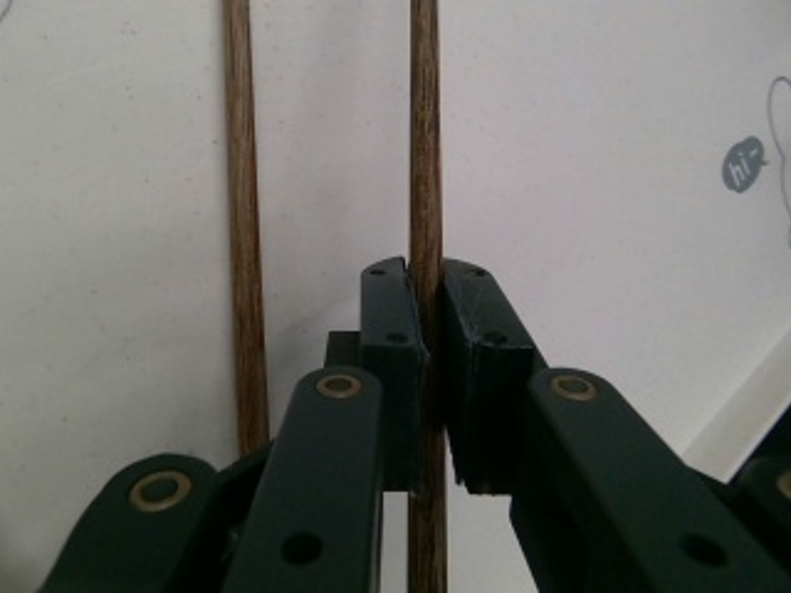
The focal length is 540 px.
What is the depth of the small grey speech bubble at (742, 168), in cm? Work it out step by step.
Real size ≈ 1.9 cm
Opposite edges: (742, 142), (742, 191)
Size in pixels = 191 − 142 = 49 px
Depth = focal length × real size / size in pixels = 540 × 1.9 / 49 = 20.9 cm
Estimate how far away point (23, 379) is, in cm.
9.8
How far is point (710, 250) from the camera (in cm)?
20.0
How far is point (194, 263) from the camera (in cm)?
11.2
